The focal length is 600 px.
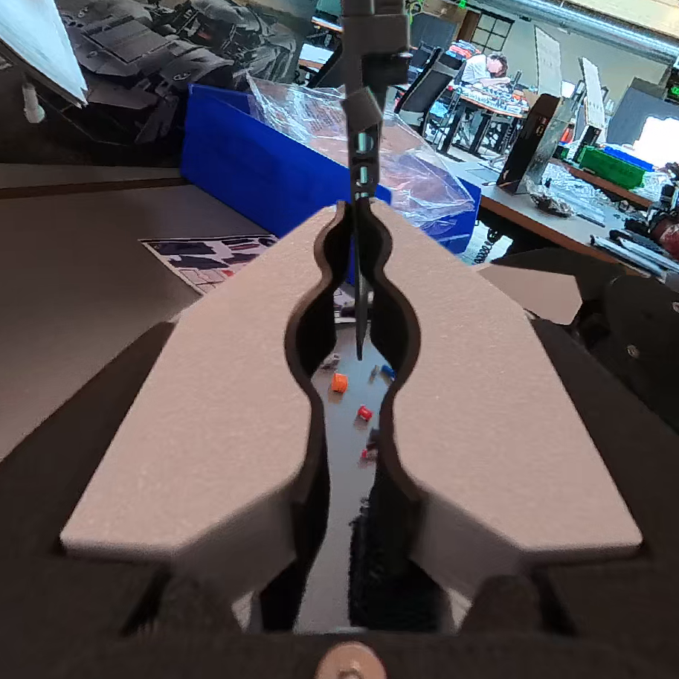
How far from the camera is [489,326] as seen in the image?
9.4cm

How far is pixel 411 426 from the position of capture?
79 millimetres

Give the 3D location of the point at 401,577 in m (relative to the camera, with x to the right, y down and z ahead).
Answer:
(0.027, 0.098, 0.269)

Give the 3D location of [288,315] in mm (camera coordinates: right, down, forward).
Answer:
(-8, -5, 97)

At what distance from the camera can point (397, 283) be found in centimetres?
10.3

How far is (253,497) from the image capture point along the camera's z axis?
71mm

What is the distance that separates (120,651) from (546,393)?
5.8cm

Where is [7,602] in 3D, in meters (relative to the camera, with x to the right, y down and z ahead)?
(-0.032, 0.025, 0.063)

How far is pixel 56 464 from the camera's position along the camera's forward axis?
7.6 centimetres

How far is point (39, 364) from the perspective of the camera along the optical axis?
332 mm

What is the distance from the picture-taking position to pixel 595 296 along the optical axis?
250 mm

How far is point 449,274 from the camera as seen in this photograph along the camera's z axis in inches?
4.10

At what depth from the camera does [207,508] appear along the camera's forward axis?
0.07 metres
